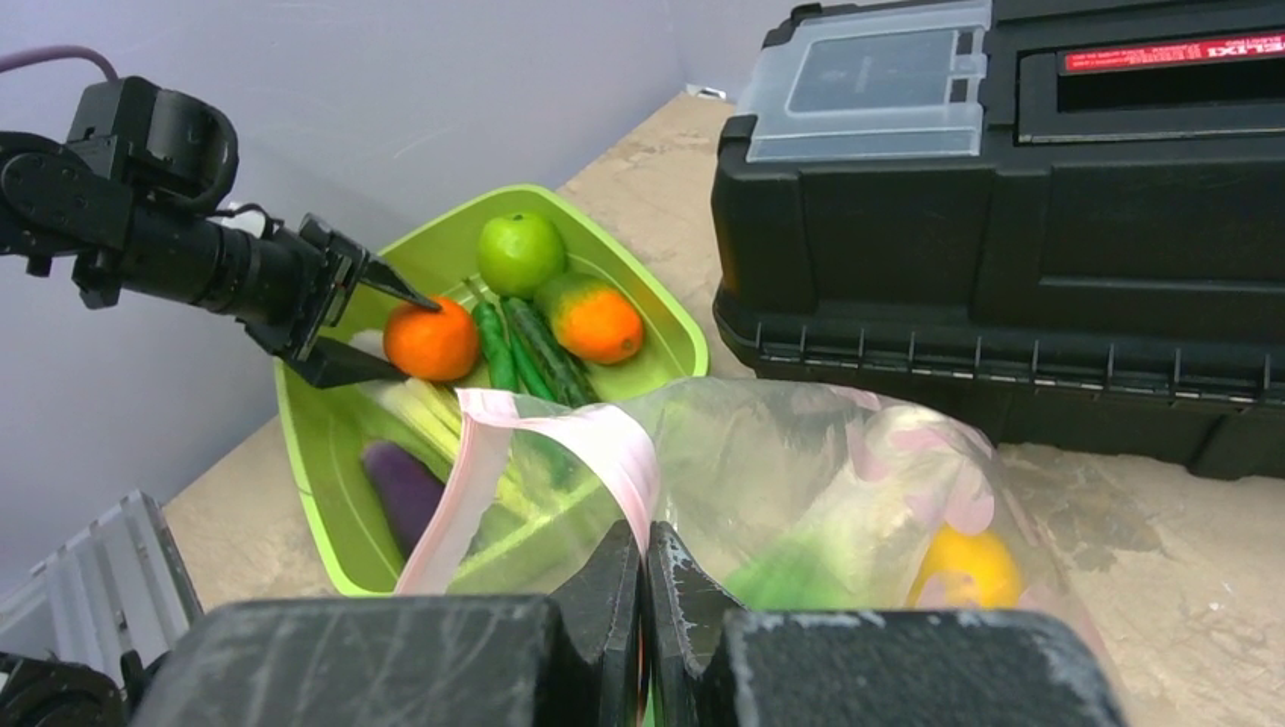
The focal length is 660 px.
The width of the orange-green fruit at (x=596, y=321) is 6.1 cm.
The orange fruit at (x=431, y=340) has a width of 7.3 cm.
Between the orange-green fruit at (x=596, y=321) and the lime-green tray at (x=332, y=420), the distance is 23.2 cm.
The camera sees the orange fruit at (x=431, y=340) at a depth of 52.5 cm.
